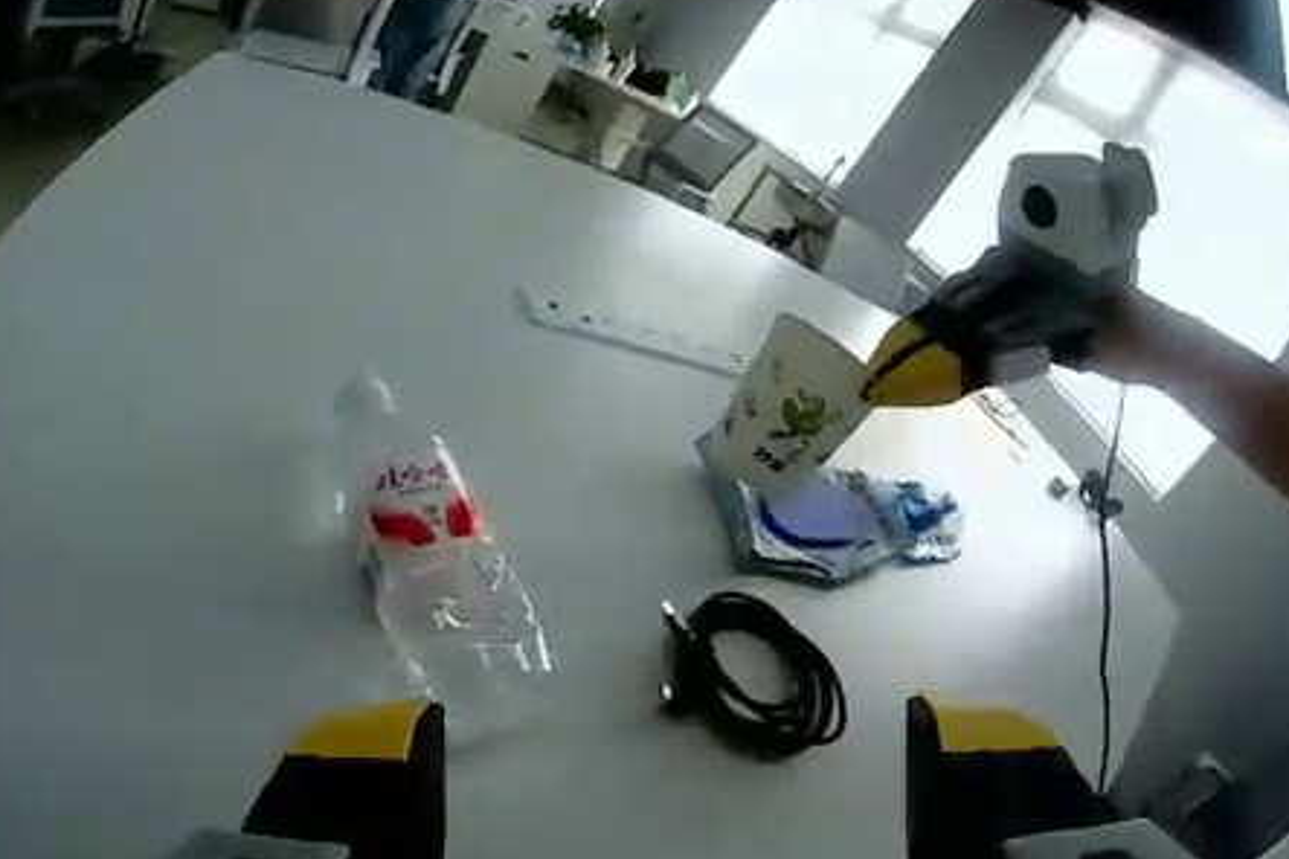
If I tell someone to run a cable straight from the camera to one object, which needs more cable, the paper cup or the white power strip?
the white power strip
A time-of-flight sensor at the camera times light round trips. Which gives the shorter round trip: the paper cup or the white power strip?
the paper cup
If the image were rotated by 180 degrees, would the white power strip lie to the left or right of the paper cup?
right
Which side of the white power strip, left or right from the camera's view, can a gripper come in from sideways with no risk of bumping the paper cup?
left
